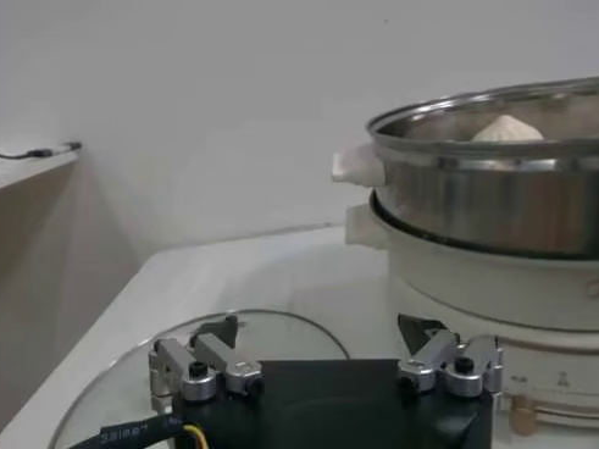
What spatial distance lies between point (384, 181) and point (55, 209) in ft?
2.25

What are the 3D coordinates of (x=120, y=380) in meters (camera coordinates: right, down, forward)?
(-0.193, 0.167, 0.425)

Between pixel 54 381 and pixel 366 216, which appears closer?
pixel 366 216

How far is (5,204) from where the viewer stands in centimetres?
75.9

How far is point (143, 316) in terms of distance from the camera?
21.43 inches

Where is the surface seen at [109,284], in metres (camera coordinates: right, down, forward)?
(-0.389, 0.123, 0.813)

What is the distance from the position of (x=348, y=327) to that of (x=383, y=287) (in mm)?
91

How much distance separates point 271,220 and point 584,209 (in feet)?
1.84

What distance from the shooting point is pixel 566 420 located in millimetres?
280

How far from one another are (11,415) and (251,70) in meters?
1.01

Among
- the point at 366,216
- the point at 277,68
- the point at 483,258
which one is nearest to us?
the point at 483,258

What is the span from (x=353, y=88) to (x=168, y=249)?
445 mm

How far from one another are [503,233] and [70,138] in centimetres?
72.3

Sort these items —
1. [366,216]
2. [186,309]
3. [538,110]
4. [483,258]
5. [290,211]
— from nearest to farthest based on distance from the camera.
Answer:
[483,258] → [366,216] → [538,110] → [186,309] → [290,211]

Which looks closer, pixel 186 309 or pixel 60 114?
pixel 186 309

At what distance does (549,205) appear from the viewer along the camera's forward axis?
231 millimetres

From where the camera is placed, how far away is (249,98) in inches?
26.25

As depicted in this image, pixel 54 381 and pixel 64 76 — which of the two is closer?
pixel 54 381

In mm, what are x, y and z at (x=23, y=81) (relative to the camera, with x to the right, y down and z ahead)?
(-471, -244, 678)

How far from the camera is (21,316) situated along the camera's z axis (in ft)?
2.80

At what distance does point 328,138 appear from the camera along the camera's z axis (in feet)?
2.24

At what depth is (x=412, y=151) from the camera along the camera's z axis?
280mm

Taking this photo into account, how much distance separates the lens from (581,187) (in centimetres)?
22.1
